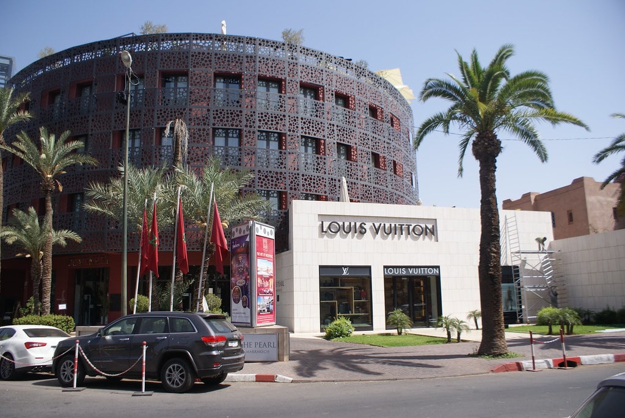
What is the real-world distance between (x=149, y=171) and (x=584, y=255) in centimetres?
2494

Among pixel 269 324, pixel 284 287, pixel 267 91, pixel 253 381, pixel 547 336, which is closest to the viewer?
pixel 253 381

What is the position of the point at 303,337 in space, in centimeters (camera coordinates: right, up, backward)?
(-39, -594, -2262)

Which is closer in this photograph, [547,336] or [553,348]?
[553,348]

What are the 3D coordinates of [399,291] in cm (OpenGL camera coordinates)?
(494, -470, -2778)

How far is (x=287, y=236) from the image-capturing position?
28.5 m

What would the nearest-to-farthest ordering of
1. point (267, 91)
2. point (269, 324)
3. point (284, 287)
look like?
point (269, 324) < point (284, 287) < point (267, 91)

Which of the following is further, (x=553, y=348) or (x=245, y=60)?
(x=245, y=60)

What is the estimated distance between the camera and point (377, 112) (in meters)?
36.6

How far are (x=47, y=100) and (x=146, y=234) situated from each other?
20455mm

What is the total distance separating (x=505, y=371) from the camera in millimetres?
14180

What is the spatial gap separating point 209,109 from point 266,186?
19.5 feet

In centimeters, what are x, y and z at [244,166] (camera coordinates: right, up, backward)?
(-417, 257, -2994)

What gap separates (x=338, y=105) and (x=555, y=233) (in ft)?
93.8

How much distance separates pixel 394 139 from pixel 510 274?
13.2m

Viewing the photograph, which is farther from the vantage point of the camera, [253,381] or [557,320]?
[557,320]

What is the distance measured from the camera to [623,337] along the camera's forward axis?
63.4 feet

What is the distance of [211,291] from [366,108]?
16523 millimetres

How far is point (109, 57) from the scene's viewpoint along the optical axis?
31.7 metres

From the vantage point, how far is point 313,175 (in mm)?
31422

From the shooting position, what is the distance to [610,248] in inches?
1075

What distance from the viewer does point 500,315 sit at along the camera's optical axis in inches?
644

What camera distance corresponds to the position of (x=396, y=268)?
27.6m
